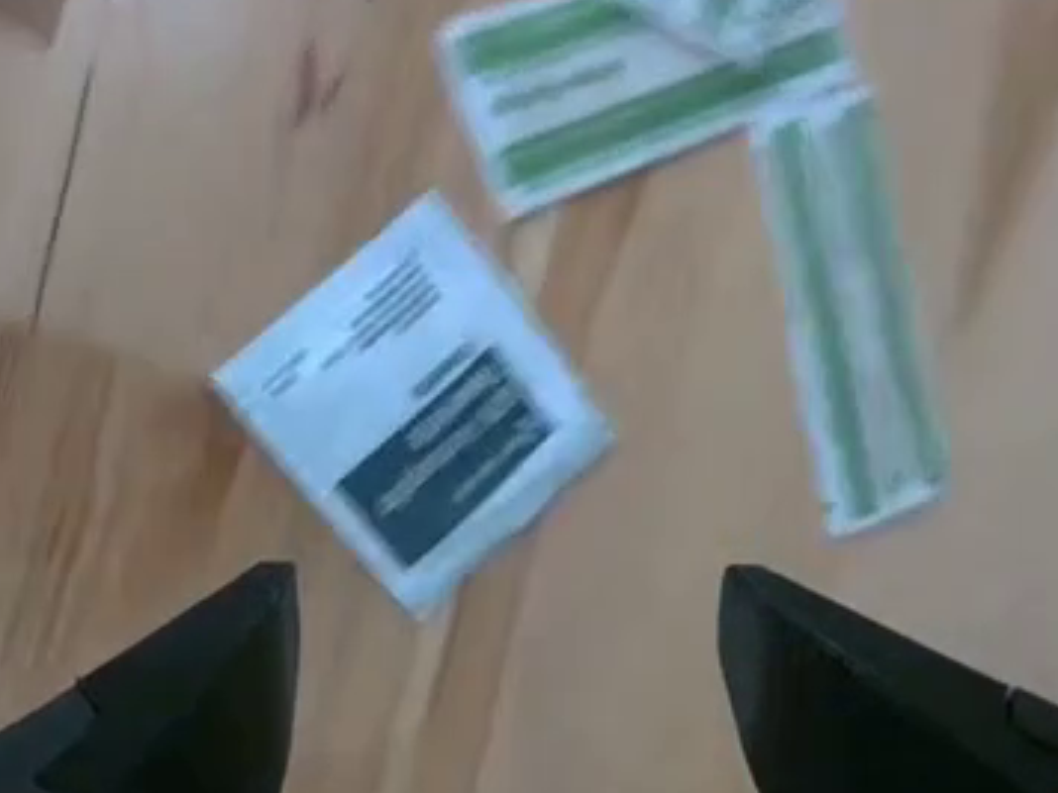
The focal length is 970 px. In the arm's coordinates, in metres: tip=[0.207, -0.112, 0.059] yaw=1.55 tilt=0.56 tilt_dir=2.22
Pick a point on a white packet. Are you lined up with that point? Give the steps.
White packet: pixel (414, 441)
Spot straight below the gripper: (344, 561)
Error right in the image ≈ 0.013 m
Error up in the image ≈ 0.020 m
Image right, in the arm's axes = (cos(yaw), sin(yaw)) = (cos(1.55), sin(1.55)) = (0.021, 1.000)
Image up, in the arm's axes = (-sin(yaw), cos(yaw)) = (-1.000, 0.021)
Move = error right × image right + error up × image up = 0.013 × (0.021, 1.000) + 0.020 × (-1.000, 0.021) = (-0.020, 0.013) m
New position = tip + move = (0.207, -0.112) + (-0.020, 0.013) = (0.187, -0.099) m
Distance to move = √((-0.020)² + 0.013²) = 0.024 m
Lined up (within 0.02 m)? 0.024 ≥ 0.02, so no
